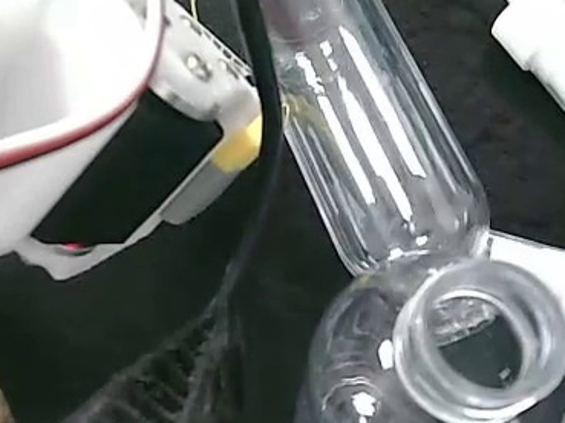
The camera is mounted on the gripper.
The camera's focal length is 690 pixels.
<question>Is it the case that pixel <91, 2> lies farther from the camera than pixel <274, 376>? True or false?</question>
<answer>False.</answer>
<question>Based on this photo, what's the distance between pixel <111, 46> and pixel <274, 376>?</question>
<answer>Around 0.120 m.</answer>
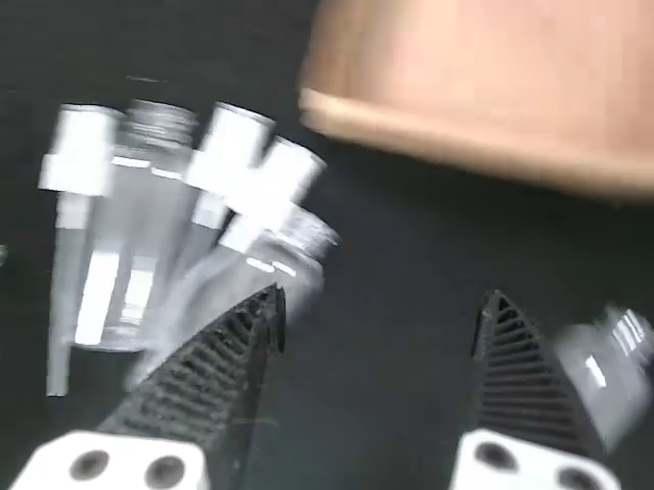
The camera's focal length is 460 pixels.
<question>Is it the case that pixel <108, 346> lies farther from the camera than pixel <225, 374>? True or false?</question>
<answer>True.</answer>
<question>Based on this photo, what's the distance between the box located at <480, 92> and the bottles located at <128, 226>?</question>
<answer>Around 0.184 m.</answer>
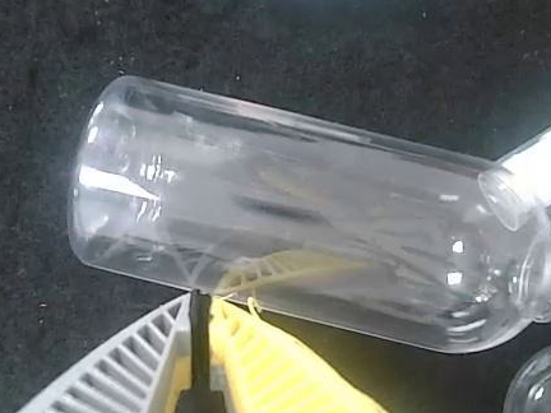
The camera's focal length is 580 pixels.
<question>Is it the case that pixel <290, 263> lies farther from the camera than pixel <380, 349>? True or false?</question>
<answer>False.</answer>
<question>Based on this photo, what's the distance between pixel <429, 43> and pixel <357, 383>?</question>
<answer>Around 0.096 m.</answer>
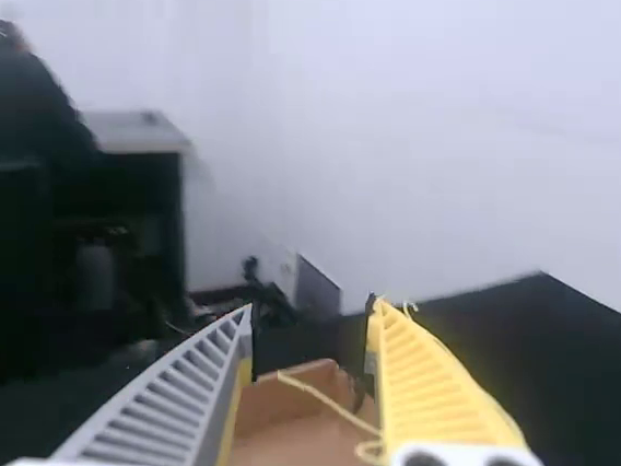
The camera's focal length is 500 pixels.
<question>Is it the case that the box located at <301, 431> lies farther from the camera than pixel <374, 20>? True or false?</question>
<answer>False.</answer>
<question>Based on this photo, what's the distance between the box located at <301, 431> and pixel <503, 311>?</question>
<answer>Around 0.401 m.</answer>
